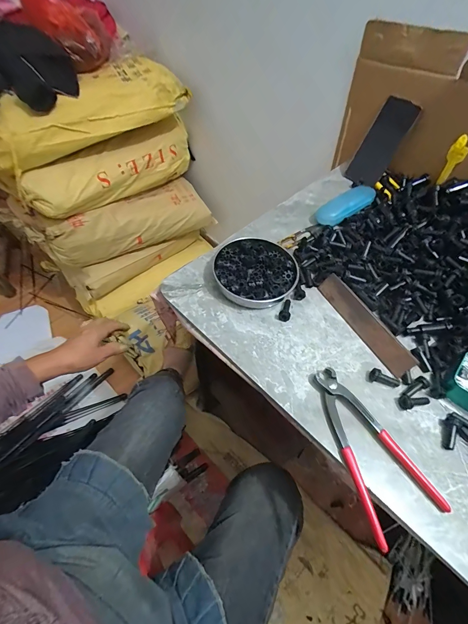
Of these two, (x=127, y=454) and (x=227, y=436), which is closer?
(x=127, y=454)

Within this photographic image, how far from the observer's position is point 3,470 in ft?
3.413

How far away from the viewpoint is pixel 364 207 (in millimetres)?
629

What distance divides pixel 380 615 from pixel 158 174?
160.1cm

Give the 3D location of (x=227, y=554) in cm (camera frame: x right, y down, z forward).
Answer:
(-1.0, 35.8, 44.9)

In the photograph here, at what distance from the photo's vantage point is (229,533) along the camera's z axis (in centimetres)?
47.1

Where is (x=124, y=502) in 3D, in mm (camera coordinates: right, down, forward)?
(-172, 298, 476)

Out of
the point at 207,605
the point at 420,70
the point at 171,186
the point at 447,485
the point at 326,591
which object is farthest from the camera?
the point at 171,186

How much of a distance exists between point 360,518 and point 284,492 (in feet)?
2.109

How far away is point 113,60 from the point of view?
0.975 meters

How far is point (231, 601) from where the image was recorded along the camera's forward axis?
412 mm

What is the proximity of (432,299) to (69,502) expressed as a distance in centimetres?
64.4

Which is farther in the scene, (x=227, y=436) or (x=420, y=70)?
(x=227, y=436)

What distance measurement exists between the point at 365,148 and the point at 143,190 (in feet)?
2.738

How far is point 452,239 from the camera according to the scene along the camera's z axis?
20.35 inches

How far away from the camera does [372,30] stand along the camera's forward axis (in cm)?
62.3

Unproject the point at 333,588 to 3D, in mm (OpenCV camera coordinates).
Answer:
(299, 832, 915)

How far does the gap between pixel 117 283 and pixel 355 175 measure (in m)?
0.943

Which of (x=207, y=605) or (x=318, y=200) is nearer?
(x=207, y=605)

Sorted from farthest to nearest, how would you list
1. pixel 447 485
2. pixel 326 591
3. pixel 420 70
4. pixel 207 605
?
pixel 326 591
pixel 420 70
pixel 207 605
pixel 447 485

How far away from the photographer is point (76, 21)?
38.08 inches

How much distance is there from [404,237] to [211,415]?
2.852ft

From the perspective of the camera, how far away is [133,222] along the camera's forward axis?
114.1cm
